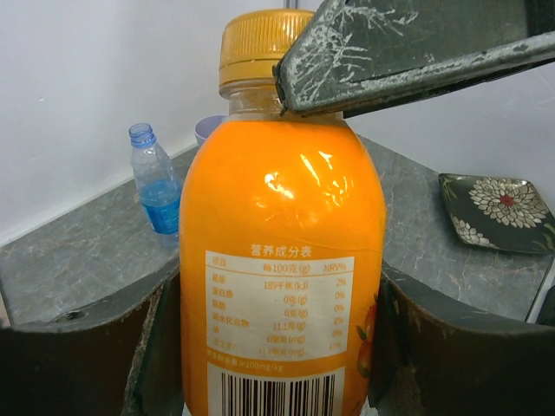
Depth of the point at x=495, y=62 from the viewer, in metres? I'd say 0.076 metres.
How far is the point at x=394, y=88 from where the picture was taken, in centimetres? I'd say 7.9 centimetres.
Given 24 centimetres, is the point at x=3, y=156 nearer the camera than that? no
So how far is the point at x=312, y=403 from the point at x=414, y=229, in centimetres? About 58.9 centimetres apart.
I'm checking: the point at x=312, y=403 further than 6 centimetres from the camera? yes
